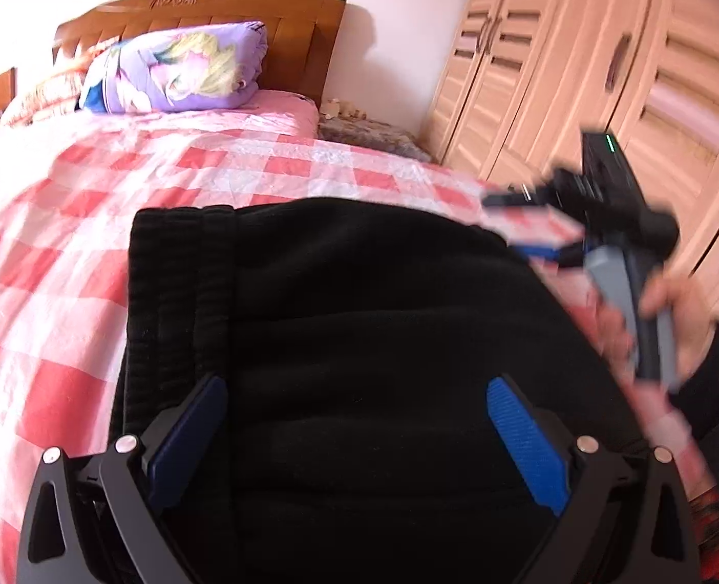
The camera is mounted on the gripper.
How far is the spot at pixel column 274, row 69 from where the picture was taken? 123 centimetres.
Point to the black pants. column 340, row 322
